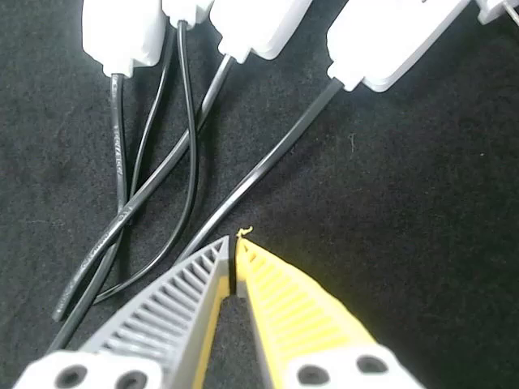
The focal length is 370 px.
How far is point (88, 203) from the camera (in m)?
0.163
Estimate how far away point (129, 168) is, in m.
0.159
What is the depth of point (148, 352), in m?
0.080
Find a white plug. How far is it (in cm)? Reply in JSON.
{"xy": [123, 30], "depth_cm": 14.9}
